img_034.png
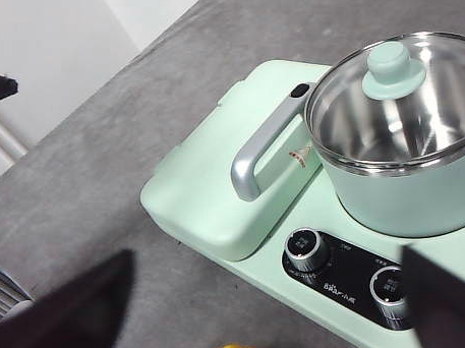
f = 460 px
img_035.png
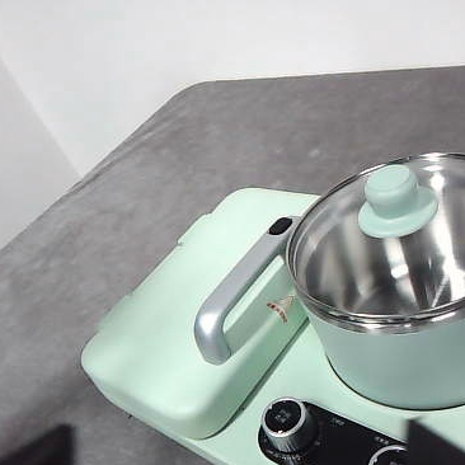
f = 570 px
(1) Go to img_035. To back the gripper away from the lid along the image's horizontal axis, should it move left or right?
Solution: left
